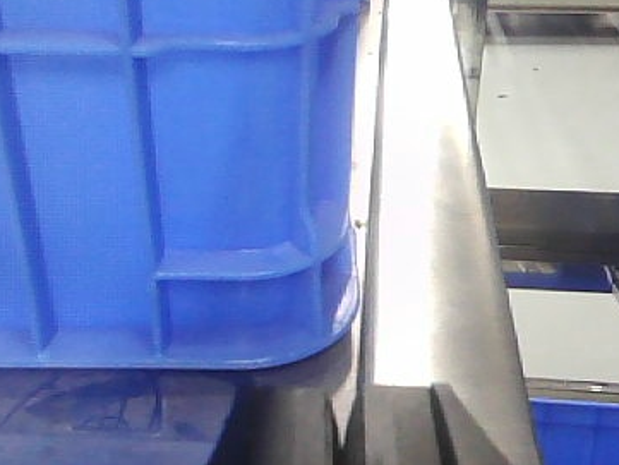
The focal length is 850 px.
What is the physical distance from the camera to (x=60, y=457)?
8.58 inches

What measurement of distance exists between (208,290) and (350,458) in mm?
132

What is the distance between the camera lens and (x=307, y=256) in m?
0.227

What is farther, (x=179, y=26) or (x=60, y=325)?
(x=60, y=325)

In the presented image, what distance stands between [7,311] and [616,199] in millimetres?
758

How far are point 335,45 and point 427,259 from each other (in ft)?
0.302

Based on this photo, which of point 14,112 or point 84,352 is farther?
point 84,352

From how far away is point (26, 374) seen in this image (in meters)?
0.233

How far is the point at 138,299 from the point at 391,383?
7.0cm

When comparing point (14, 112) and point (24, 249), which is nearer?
point (14, 112)

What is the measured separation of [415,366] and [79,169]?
103mm

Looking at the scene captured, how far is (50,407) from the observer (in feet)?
0.744

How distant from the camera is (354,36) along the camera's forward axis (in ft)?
0.755

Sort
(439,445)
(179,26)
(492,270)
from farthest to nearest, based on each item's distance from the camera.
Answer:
(492,270) > (179,26) > (439,445)

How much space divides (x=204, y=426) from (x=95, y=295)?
0.045 m

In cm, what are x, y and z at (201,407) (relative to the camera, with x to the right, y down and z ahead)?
(-2.9, 4.7, 22.8)

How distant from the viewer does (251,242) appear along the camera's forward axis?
8.80 inches

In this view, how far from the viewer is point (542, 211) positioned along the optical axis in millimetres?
900

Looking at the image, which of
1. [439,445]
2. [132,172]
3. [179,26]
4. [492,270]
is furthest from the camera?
[492,270]

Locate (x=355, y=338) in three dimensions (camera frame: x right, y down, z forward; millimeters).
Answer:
(14, 32, 257)

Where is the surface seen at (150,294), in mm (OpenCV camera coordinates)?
(-41, 16, 221)

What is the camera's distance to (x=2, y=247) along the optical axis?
21.8 centimetres

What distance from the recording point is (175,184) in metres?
0.211
